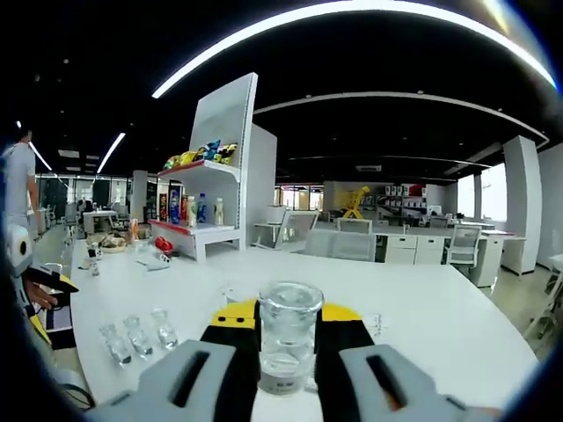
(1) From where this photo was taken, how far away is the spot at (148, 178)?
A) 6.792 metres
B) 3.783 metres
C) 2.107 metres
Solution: A
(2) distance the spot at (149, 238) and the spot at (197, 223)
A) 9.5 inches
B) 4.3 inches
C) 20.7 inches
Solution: C
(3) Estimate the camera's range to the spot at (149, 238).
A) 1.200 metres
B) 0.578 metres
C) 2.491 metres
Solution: A
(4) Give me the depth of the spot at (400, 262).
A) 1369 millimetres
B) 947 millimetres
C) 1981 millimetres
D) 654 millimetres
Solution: C
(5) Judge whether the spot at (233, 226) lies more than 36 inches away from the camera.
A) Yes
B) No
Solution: A
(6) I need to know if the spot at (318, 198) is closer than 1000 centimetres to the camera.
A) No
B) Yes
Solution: B
